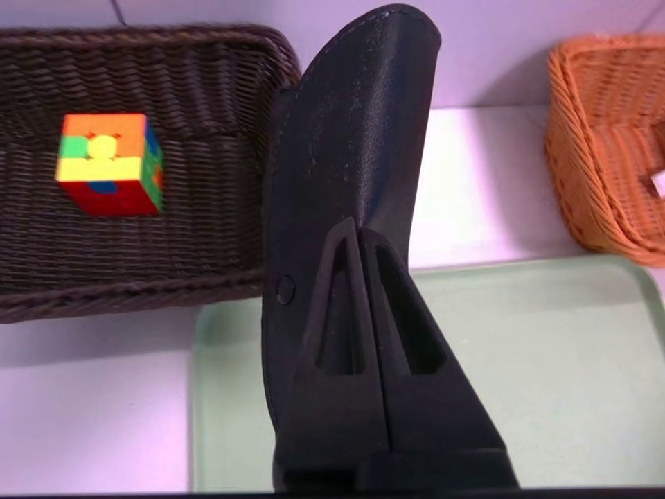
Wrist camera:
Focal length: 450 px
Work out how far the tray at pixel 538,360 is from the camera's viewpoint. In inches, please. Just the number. 14.1
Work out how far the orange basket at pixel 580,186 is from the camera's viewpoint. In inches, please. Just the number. 13.8
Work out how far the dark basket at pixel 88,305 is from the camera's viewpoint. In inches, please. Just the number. 10.3
